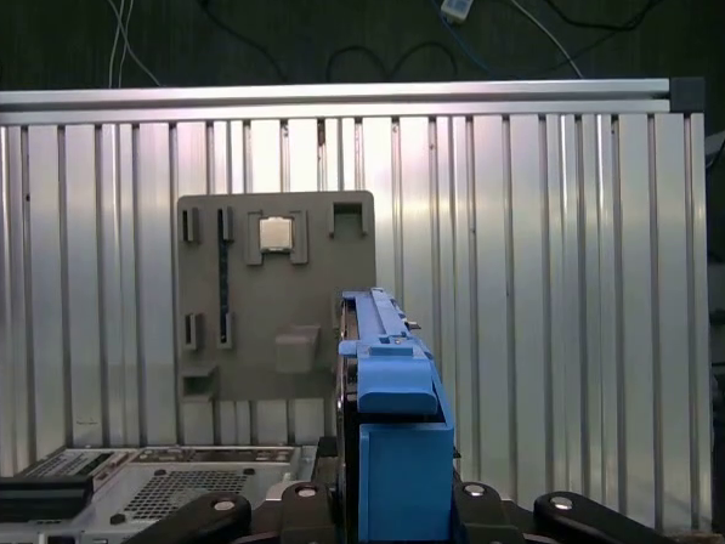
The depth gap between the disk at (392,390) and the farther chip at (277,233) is 38.8cm.
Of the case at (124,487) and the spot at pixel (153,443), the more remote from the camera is the spot at pixel (153,443).
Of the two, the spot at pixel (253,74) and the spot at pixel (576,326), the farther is the spot at pixel (253,74).
